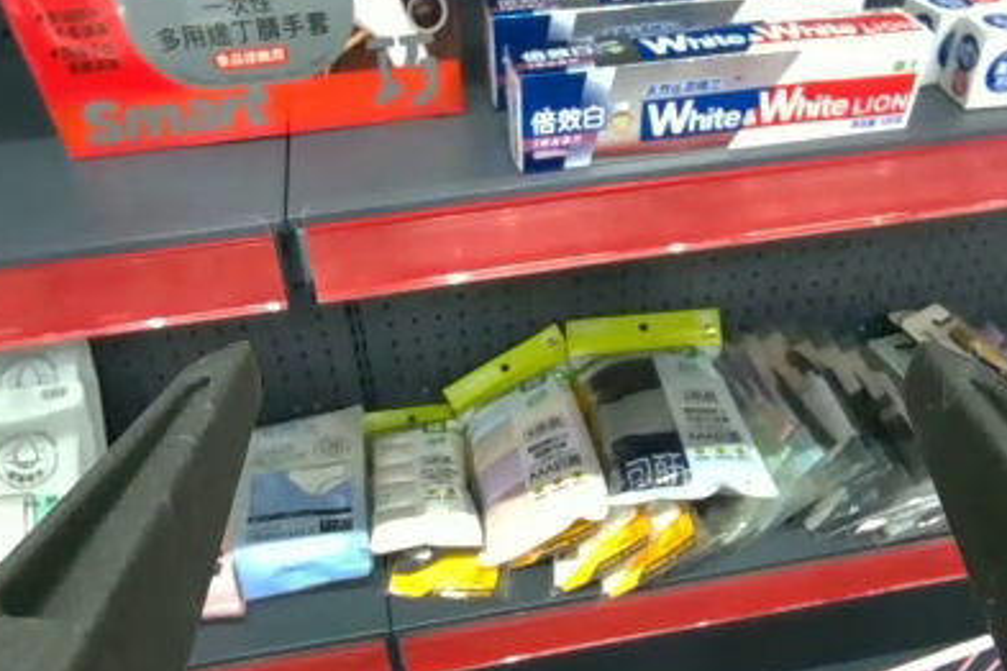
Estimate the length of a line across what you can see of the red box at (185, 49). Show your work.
Physical size ≈ 23.6 cm
Endpoints: (21, 49), (457, 49)
Size in the image = 457 - 21 = 436 px
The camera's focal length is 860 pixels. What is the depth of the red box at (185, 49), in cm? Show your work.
Distance = focal length × physical size / size in the image = 860 × 23.6 / 436 = 46.6 cm
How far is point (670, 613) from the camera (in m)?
0.74
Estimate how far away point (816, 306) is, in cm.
92.5
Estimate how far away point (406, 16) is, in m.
0.48
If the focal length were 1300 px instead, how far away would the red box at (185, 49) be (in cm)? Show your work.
Distance = focal length × physical size / size in the image = 1300 × 23.6 / 436 = 70.4 cm
